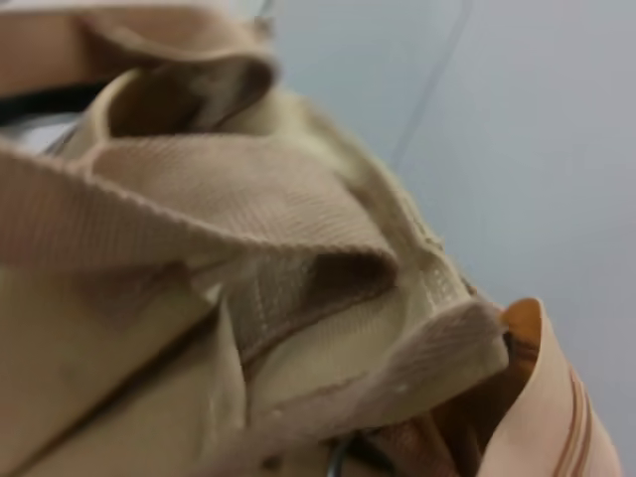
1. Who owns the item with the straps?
Can't tell from the photo
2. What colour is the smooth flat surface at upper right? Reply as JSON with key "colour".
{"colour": "grey"}
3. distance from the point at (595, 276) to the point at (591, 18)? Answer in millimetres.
296 millimetres.
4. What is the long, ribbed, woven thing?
A fabric strap
